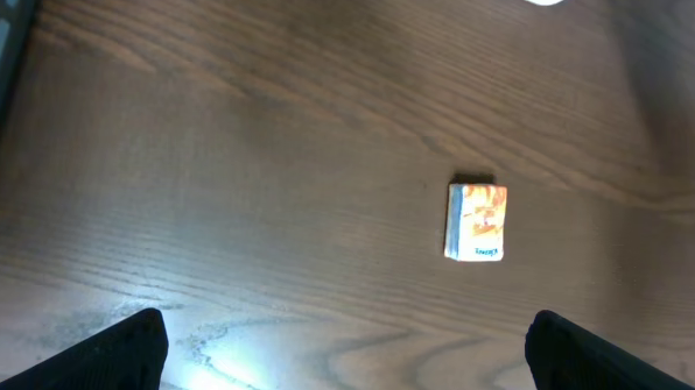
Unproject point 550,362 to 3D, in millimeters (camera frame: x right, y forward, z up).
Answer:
(46, 84, -38)

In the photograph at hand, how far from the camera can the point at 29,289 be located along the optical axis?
10.94 inches

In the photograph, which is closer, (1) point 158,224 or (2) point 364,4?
(1) point 158,224

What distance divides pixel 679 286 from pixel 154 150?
0.651 m

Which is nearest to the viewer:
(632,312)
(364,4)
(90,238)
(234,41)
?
(90,238)

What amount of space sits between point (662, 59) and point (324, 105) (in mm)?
448

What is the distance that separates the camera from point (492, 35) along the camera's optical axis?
39.6cm

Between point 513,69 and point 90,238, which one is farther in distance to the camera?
point 513,69

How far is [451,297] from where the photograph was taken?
39.2 cm

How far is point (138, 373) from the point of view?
3.31 inches

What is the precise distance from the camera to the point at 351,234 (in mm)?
355

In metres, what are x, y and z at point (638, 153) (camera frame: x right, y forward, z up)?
(0.362, 0.469, 0.052)

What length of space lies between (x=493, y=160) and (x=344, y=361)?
255 millimetres

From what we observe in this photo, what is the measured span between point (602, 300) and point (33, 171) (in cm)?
59.4

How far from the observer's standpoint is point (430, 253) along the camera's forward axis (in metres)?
0.383

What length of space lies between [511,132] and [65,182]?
41.4 cm

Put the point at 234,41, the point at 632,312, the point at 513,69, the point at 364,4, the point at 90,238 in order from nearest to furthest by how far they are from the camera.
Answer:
the point at 90,238 → the point at 234,41 → the point at 364,4 → the point at 513,69 → the point at 632,312

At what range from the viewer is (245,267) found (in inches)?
12.86

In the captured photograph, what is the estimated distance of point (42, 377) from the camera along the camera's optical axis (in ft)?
0.201

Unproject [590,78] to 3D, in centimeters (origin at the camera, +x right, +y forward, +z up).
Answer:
(28.4, 44.1, 13.6)

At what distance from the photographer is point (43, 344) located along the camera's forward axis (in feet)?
0.925

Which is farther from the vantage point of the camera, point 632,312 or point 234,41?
point 632,312
